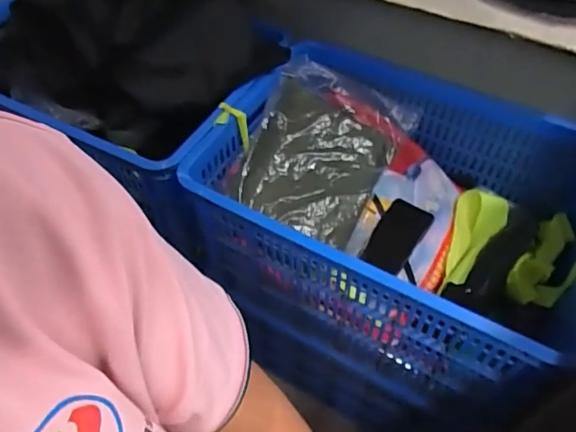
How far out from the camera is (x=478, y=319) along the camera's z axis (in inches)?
24.77

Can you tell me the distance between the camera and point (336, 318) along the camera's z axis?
0.856 metres

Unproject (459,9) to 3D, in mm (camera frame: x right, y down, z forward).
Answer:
(245, -295, 750)

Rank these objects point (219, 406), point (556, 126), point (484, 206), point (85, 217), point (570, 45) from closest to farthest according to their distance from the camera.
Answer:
point (85, 217)
point (219, 406)
point (570, 45)
point (556, 126)
point (484, 206)

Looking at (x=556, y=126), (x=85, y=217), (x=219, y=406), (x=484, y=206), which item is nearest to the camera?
(x=85, y=217)

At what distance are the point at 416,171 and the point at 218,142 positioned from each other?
374 millimetres

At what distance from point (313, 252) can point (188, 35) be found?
431mm

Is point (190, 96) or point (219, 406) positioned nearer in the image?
point (219, 406)

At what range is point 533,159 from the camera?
90.2cm

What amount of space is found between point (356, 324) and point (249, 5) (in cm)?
60.9

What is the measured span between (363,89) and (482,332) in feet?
1.620

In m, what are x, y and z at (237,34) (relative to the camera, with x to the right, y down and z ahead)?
(-0.083, -0.300, 0.866)

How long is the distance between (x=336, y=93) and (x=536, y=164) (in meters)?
0.369

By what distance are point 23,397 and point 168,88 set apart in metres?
0.748

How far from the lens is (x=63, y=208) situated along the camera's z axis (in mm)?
203

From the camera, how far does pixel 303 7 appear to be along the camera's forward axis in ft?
2.943

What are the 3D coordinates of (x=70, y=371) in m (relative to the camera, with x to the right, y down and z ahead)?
(-0.087, 0.062, 0.208)

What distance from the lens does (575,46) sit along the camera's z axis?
28.14 inches

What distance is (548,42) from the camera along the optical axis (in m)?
0.720

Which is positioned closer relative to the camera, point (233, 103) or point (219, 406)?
point (219, 406)

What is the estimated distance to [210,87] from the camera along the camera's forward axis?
87.0cm

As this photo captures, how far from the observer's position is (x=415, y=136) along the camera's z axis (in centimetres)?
97.3
